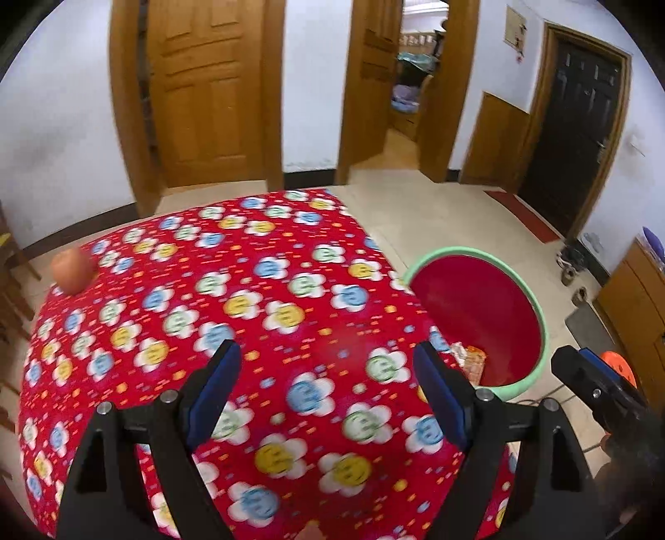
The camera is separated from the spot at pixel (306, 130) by 1.32 metres.
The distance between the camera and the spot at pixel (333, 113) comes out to 1.28 metres.
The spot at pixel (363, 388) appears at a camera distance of 0.20 metres.
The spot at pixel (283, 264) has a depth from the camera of 0.30 metres.
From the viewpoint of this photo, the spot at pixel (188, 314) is 0.24 metres away.
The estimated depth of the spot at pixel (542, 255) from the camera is 1.34 metres.
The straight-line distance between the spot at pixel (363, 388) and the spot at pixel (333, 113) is 1.50 metres.
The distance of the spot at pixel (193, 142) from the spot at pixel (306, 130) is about 0.78 metres.
